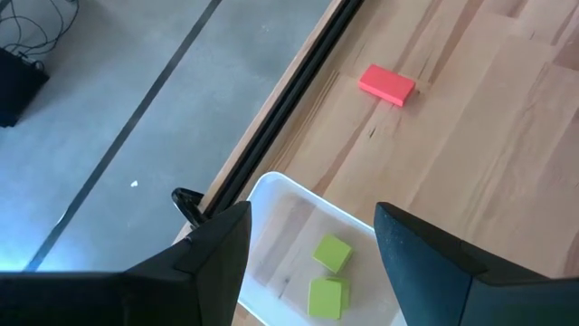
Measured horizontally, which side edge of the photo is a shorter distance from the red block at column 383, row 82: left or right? right
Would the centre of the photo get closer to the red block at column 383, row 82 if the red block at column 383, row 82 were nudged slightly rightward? no
